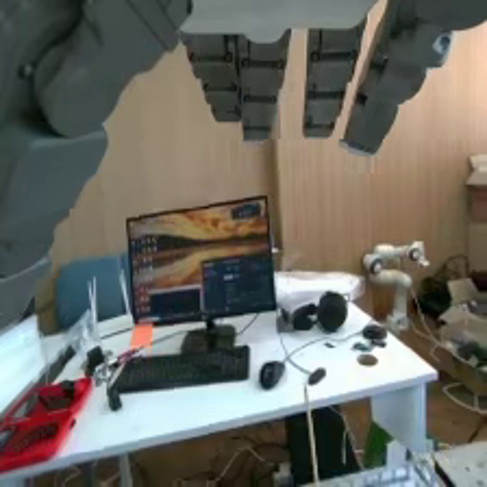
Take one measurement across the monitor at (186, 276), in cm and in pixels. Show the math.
Physical span ≈ 52.8 cm
Opposite edges: (130, 283), (273, 267)
Apparent span = √((273 − 130)² + (283 − 267)²) = 144 px
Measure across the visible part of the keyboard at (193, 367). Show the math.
Physical span ≈ 42.4 cm
Opposite edges: (119, 376), (249, 362)
Apparent span = √((249 − 119)² + (376 − 362)²) = 131 px
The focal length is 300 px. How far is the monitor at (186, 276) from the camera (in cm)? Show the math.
Distance from the camera = focal length × physical span ÷ apparent span = 300 × 52.8 ÷ 144 = 110.0 cm
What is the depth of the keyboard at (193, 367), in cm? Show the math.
Distance from the camera = focal length × physical span ÷ apparent span = 300 × 42.4 ÷ 131 = 97.1 cm
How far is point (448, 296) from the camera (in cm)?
258.7
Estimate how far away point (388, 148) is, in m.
2.68
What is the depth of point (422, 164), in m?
2.74
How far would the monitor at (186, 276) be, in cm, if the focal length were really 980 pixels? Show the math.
Distance from the camera = focal length × physical span ÷ apparent span = 980 × 52.8 ÷ 144 = 359.3 cm
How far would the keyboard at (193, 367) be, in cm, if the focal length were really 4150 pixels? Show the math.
Distance from the camera = focal length × physical span ÷ apparent span = 4150 × 42.4 ÷ 131 = 1343.2 cm
